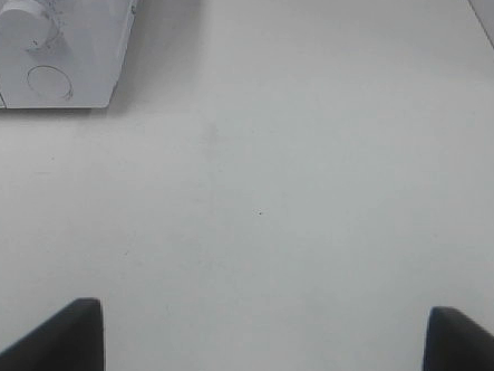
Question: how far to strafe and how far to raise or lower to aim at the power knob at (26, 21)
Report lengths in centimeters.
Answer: left by 17.6 centimetres, then up by 4.4 centimetres

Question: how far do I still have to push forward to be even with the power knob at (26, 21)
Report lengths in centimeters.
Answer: 34.3 centimetres

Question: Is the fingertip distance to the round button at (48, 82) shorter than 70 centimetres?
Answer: yes

